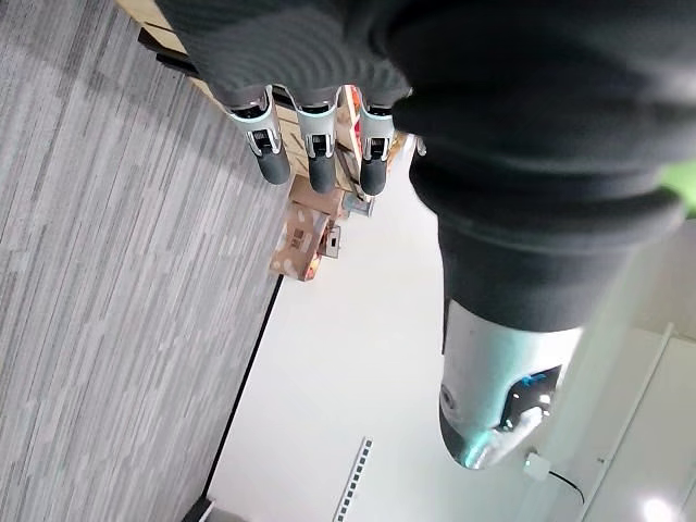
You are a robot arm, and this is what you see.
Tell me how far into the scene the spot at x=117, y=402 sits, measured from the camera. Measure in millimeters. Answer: 1355 mm
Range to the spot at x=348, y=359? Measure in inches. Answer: 106.9 in
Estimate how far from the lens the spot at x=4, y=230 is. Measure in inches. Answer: 28.8 in
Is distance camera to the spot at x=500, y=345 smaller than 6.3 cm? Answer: No
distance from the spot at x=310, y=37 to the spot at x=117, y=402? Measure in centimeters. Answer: 172.2 cm
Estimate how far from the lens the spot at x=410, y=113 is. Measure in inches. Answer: 2.5 in
